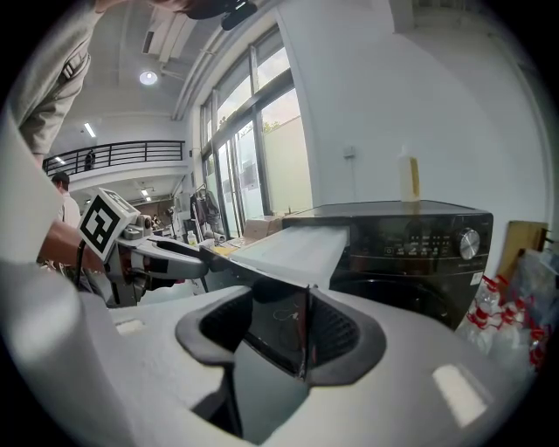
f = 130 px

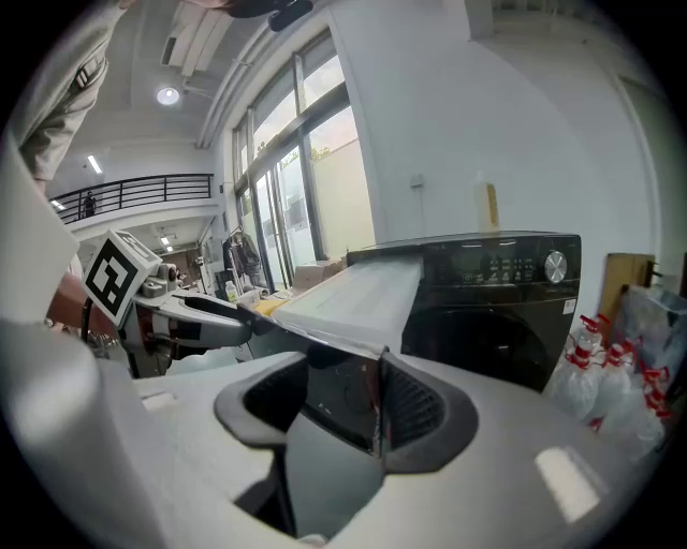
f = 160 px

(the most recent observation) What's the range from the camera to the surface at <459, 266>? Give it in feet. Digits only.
0.9
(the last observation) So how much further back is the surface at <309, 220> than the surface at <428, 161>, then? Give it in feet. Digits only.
3.8
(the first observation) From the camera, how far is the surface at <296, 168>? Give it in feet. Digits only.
5.2
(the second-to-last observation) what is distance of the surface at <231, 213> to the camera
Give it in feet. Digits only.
9.6
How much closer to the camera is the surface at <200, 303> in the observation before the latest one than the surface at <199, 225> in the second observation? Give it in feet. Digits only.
14.0
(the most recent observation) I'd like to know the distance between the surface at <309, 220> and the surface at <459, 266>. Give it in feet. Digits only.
6.5
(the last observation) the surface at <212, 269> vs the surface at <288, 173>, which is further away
surface at <212, 269>
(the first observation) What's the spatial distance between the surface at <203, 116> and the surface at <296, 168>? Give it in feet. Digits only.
13.3
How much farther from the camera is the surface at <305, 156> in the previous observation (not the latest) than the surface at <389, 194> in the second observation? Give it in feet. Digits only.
1.2
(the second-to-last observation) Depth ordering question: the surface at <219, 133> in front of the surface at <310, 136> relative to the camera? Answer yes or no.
No.
